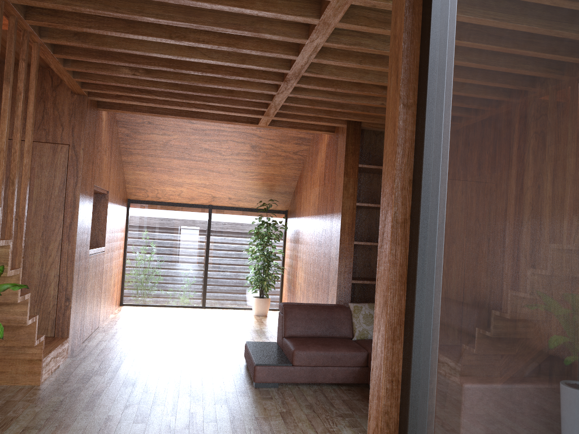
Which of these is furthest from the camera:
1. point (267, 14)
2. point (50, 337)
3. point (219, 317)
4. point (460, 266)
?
point (219, 317)

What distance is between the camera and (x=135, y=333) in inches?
217

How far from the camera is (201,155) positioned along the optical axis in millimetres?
6575

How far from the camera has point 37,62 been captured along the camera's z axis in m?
3.16

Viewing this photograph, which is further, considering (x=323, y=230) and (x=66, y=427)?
(x=323, y=230)

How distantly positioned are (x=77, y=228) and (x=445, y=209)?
3846 mm

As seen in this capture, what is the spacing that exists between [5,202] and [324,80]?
9.44ft

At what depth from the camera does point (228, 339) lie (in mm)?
5466

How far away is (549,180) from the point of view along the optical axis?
91cm

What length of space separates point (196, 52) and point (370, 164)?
8.49ft

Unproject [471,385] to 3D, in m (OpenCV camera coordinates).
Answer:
(0.39, 0.37, 1.12)

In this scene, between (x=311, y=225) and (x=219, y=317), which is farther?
(x=219, y=317)

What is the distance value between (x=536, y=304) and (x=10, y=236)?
9.55 ft

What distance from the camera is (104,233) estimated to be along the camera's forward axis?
5.76 m

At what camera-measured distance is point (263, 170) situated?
692 cm

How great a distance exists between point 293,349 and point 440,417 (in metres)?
2.75

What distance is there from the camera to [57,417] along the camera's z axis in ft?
9.90

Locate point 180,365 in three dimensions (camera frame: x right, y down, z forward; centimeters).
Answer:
(-101, 126, 432)

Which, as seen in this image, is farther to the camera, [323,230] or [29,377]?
[323,230]

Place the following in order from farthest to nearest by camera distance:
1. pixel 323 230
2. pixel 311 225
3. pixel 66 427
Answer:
pixel 311 225, pixel 323 230, pixel 66 427

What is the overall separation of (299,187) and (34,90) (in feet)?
13.8

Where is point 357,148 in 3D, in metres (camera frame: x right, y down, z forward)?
(0.59, -0.70, 4.90)

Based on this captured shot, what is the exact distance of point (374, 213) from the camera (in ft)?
17.6
